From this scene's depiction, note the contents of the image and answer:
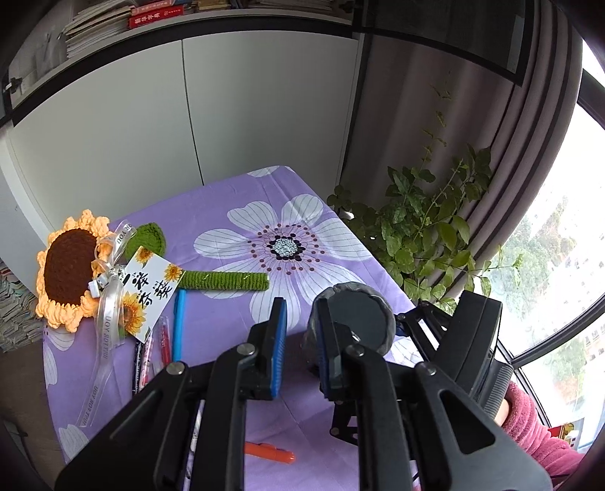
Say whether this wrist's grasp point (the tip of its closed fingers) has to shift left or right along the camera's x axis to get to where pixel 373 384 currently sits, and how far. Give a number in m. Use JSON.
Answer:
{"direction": "right", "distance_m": 0.021}

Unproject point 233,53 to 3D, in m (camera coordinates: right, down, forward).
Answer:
(-0.168, -0.462, 0.389)

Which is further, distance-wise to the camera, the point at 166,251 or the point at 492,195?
the point at 492,195

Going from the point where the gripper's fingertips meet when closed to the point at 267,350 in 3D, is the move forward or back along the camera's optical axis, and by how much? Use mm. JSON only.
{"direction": "back", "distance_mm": 52}

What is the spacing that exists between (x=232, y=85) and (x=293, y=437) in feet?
2.234

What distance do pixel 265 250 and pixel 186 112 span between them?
0.424 metres

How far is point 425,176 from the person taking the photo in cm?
48.9

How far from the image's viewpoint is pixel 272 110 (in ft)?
1.873

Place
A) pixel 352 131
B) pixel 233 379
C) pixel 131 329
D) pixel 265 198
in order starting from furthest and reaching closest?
pixel 352 131, pixel 265 198, pixel 131 329, pixel 233 379

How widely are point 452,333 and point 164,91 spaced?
2.069 feet

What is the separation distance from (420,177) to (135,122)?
69.4cm

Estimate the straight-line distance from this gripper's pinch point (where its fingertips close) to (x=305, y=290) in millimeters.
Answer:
164

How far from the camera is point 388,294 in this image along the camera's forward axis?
0.967 ft

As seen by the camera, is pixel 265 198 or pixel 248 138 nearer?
pixel 265 198

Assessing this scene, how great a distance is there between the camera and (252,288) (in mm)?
279

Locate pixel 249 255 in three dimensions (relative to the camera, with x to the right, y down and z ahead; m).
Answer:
(-0.076, 0.011, 0.321)

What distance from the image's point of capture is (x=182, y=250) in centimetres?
31.5

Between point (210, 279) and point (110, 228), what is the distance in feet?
0.859

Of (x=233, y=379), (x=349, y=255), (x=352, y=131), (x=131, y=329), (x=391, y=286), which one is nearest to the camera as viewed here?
(x=233, y=379)

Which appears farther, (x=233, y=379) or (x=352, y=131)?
(x=352, y=131)

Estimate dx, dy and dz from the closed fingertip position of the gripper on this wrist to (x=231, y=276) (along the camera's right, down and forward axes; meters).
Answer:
(-0.088, 0.001, 0.141)

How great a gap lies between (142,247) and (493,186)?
76.3 centimetres

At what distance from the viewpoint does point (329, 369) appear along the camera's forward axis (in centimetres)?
7.1

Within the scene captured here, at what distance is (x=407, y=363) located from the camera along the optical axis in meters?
0.231

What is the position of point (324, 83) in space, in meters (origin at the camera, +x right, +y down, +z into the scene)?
(0.062, -0.495, 0.575)

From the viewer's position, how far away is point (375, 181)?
834 mm

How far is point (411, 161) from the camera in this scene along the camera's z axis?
2.153ft
